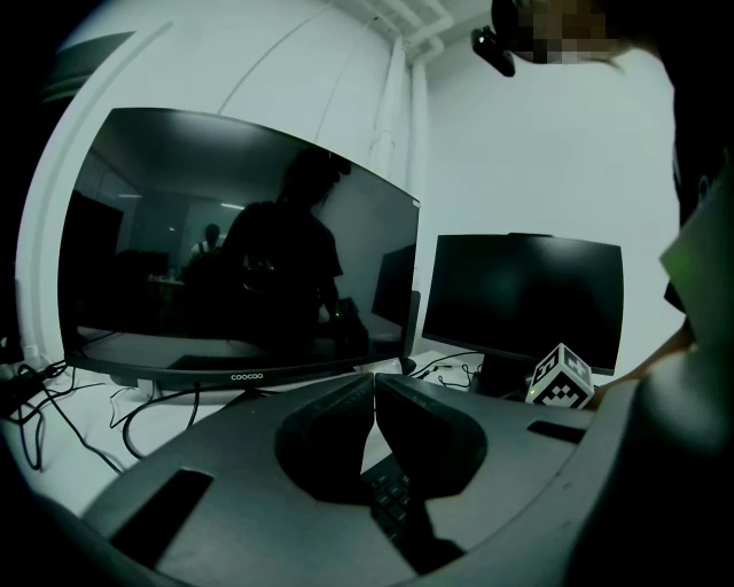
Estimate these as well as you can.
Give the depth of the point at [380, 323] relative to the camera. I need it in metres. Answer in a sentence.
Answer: The estimated depth of the point at [380, 323] from the camera is 0.330 m.
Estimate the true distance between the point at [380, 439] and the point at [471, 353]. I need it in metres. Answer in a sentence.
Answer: The distance from the point at [380, 439] to the point at [471, 353] is 0.527 m.
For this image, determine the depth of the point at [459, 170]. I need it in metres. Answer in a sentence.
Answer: From the viewpoint of this photo, the point at [459, 170] is 0.678 m away.
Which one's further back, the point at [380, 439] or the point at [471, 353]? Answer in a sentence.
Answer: From the camera's viewpoint, the farther of the point at [380, 439] and the point at [471, 353] is the point at [471, 353].
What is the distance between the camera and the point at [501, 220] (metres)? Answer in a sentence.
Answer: The camera sees the point at [501, 220] at a depth of 0.567 m.
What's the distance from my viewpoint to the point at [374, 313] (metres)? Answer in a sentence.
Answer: The point at [374, 313] is at a depth of 0.319 m.
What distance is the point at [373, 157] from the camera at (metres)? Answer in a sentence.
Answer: Measured from the camera, the point at [373, 157] is 0.516 m away.
